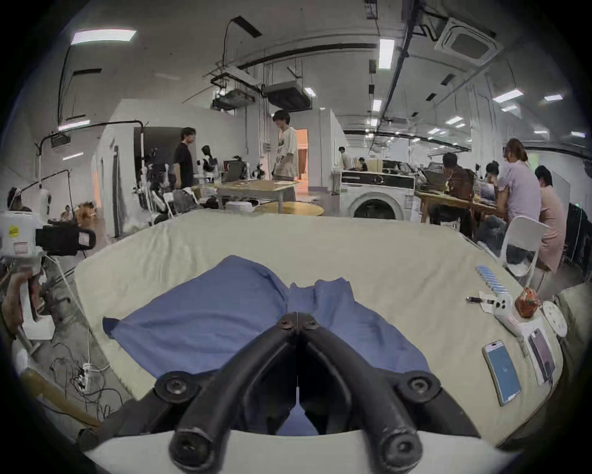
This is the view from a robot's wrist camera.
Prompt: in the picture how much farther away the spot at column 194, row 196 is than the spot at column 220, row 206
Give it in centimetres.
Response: 28 cm.

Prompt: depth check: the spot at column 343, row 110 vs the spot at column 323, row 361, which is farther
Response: The spot at column 343, row 110.

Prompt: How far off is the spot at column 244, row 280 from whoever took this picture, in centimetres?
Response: 43 cm.

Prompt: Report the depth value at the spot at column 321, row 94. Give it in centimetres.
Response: 584 cm.

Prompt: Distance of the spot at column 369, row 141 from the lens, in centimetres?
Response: 647 cm.

